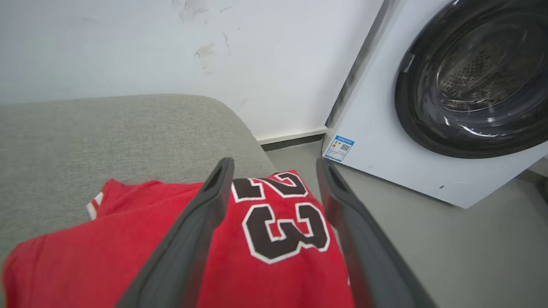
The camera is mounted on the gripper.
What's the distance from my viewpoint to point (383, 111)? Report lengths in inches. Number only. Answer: 27.0
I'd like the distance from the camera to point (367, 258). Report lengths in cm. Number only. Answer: 6.0
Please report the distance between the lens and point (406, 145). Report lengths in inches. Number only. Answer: 29.5
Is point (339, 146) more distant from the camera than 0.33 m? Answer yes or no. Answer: Yes.
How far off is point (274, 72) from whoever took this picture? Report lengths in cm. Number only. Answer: 58.3
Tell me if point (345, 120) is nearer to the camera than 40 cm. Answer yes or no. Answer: No.
